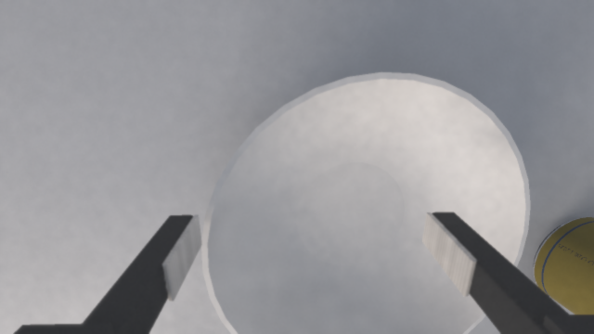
Prompt: Please tell me the depth of the spot at pixel (358, 46) as seen from the camera. [meters]
Response: 0.179

Prompt: What is the distance between the camera and the spot at pixel (256, 179) (meters)?
Response: 0.169

Prompt: Next, the distance between the bowl at (360, 210) and the spot at pixel (324, 100). [meters]
Response: 0.089

Prompt: The spot at pixel (432, 199) and the spot at pixel (456, 289): distance (meters)?
Response: 0.062

Prompt: i need the depth for the bowl at (360, 210)
[meters]
Response: 0.203

Prompt: depth from camera for the spot at pixel (456, 289)
[meters]
Response: 0.199

Prompt: The spot at pixel (432, 199) and the spot at pixel (324, 100): which one is nearer to the camera?
Response: spot at pixel (324, 100)

Prompt: Report the depth value at the spot at pixel (322, 333). [meters]
Response: 0.199

